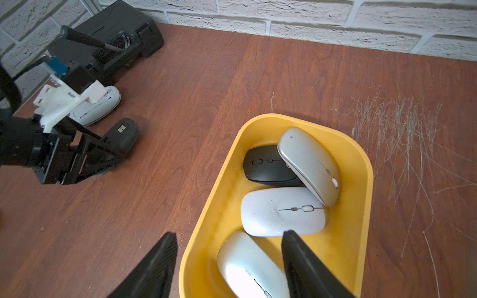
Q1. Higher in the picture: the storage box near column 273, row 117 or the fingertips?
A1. the storage box near column 273, row 117

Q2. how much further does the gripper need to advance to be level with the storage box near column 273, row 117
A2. 0.168 m

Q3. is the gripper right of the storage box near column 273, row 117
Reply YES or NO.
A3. NO

